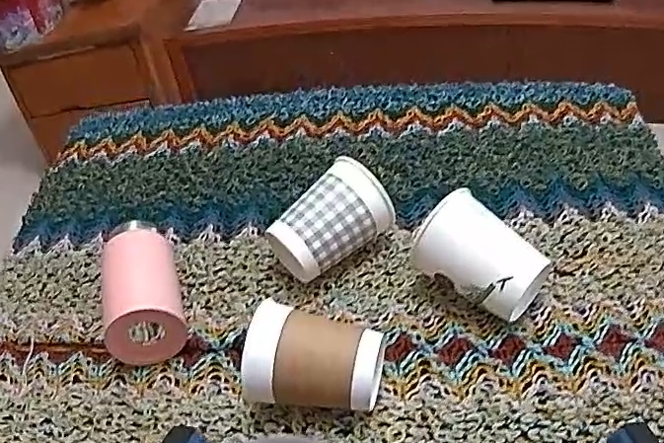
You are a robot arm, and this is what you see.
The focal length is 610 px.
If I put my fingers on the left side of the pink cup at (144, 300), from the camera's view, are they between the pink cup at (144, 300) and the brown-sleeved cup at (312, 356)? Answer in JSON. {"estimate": "no"}
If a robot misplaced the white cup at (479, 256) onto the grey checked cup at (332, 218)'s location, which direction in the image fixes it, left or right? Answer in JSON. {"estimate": "right"}
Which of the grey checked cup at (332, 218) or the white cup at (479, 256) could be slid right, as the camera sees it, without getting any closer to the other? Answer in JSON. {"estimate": "the white cup"}
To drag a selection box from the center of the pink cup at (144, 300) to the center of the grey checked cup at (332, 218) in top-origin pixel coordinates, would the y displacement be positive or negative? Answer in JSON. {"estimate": "negative"}
